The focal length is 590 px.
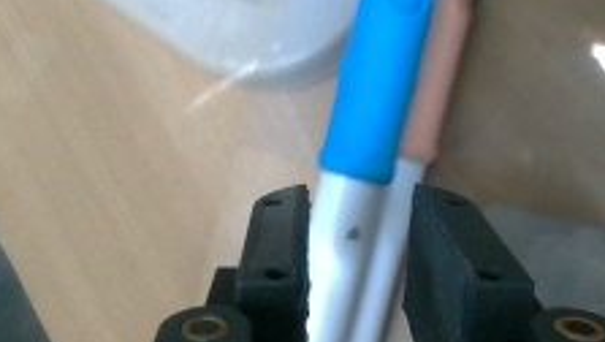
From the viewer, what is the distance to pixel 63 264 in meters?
0.198

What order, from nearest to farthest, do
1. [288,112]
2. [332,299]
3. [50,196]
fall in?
[332,299] < [288,112] < [50,196]

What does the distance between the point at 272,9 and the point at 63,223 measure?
0.101 meters

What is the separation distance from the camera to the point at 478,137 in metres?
0.150

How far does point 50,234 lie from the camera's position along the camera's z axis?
20.1 centimetres

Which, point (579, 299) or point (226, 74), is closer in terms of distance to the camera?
point (579, 299)

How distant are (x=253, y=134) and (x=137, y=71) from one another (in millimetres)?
47

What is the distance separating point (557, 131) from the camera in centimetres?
14.4

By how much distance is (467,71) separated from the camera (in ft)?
0.501

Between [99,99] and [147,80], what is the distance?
0.066ft

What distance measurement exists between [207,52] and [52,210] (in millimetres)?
80

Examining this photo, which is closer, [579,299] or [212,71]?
[579,299]

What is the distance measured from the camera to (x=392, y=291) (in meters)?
0.148

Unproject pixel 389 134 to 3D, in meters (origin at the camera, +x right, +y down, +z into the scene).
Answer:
(0.019, -0.008, 0.129)

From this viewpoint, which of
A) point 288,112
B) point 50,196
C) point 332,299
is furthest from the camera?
point 50,196

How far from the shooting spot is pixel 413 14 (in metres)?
0.127

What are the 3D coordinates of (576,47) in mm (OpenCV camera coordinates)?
(66, -29, 144)

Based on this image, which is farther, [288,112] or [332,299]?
[288,112]

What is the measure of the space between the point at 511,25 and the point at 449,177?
1.60 inches

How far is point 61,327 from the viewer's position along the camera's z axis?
0.197 metres

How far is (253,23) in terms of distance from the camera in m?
0.169

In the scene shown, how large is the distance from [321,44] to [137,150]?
2.77 inches

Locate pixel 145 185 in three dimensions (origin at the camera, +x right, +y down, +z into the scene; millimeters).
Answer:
(-50, 5, 188)
